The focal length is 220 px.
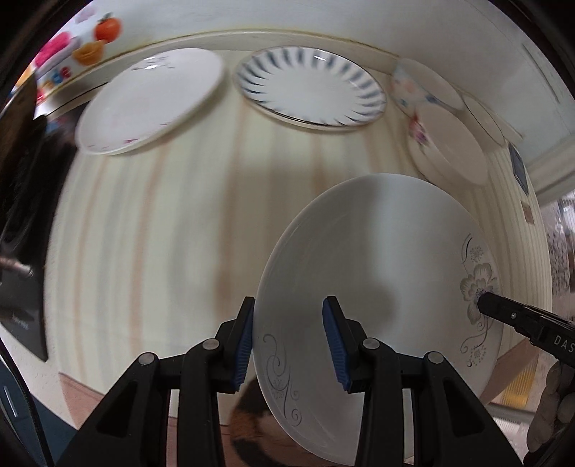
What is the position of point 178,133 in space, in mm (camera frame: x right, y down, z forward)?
(-107, -108, 177)

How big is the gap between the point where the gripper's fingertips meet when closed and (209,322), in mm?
60

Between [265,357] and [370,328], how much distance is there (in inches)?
2.98

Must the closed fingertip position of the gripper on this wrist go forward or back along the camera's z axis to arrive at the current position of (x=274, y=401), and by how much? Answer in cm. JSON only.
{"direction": "back", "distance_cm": 4.6}

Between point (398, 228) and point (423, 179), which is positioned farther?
point (423, 179)

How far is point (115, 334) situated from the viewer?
12.5 cm

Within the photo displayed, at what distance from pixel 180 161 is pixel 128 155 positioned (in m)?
0.07

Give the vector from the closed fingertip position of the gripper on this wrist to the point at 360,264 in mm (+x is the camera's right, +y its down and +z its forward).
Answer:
(47, -21, 7)

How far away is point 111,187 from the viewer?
15.5 centimetres

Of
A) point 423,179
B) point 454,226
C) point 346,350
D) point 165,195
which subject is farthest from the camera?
point 423,179

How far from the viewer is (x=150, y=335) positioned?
0.429 ft

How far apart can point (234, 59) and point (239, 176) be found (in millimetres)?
207

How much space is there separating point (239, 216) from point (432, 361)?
15.1 cm

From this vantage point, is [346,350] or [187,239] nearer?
[346,350]

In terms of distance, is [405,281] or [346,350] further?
[405,281]

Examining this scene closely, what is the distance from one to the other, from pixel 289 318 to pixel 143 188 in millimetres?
163

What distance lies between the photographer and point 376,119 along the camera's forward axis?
201mm

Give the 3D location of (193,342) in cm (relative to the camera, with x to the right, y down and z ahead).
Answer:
(-6.7, 7.1, 13.5)

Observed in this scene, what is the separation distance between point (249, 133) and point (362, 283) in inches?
6.31

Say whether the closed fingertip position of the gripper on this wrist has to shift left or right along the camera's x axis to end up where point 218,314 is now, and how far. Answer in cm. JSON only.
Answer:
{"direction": "left", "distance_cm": 4.9}

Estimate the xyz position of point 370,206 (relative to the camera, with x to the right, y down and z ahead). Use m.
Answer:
(0.053, -0.024, 0.133)

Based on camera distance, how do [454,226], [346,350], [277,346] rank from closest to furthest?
[346,350]
[277,346]
[454,226]

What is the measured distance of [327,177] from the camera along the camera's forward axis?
18.0 cm

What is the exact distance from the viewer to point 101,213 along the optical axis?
148mm

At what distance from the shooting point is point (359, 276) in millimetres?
138

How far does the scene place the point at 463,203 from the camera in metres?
0.20

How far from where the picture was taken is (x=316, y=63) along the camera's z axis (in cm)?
22.9
